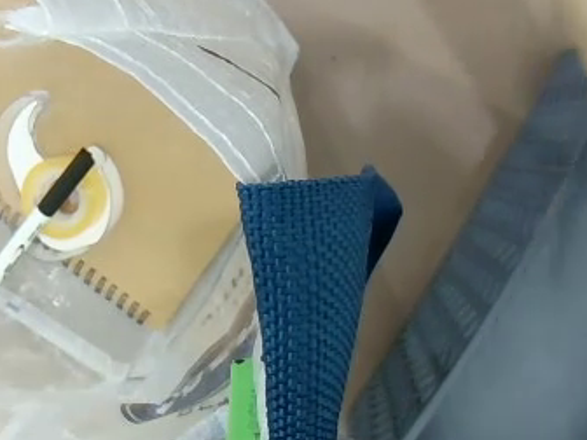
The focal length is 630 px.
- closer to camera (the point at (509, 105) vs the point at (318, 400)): The point at (318, 400).
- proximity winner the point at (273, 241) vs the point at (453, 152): The point at (273, 241).
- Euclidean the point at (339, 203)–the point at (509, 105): 27.2 centimeters.
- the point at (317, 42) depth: 35.5 centimeters.
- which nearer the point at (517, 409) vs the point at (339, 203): The point at (339, 203).
